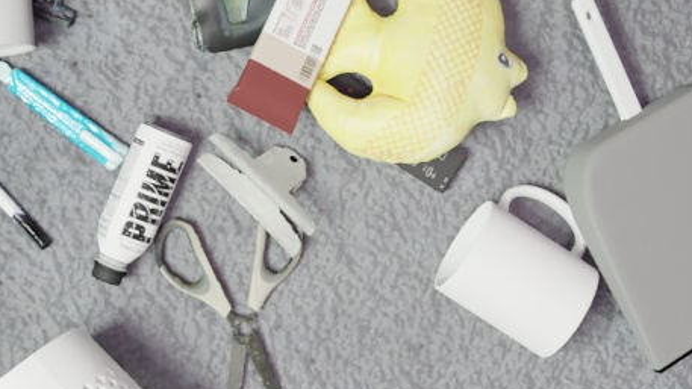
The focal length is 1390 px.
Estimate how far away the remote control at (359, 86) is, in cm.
102.1
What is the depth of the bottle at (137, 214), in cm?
99.4
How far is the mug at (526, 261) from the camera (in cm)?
99.8
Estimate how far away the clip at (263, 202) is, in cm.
100.2
